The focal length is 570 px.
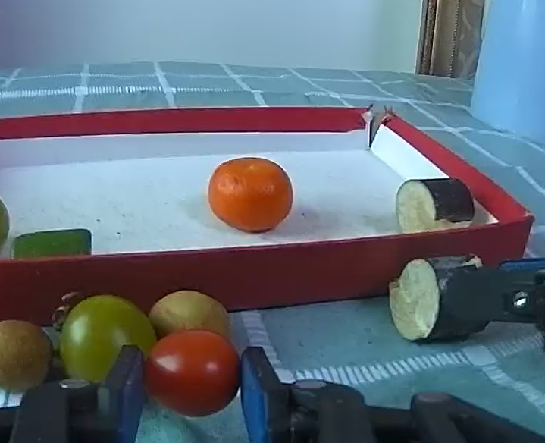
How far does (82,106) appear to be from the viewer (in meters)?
0.504

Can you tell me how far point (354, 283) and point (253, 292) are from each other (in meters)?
0.047

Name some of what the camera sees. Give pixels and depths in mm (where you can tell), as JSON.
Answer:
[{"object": "mandarin", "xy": [251, 195], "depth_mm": 291}, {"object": "green chunk", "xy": [52, 244], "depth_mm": 209}, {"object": "red tray", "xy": [60, 284], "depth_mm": 201}, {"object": "larger green tomato", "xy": [105, 337]}]

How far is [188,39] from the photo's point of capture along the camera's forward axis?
1.195 m

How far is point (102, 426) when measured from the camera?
0.094 metres

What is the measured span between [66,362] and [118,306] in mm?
26

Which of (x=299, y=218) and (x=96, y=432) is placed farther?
(x=299, y=218)

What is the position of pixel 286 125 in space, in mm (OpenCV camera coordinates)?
(11, -70, 413)

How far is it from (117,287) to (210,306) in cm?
3.9

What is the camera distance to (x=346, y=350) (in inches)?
8.76

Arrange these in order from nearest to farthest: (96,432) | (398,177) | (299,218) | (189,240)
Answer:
(96,432)
(189,240)
(299,218)
(398,177)

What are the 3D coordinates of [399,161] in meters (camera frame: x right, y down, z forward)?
(0.093, -0.043, 0.405)

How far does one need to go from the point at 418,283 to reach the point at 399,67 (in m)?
1.076

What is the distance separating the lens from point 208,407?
0.141 meters

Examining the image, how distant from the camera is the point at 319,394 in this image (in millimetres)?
101

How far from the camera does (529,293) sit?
0.156m

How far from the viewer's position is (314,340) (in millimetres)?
227
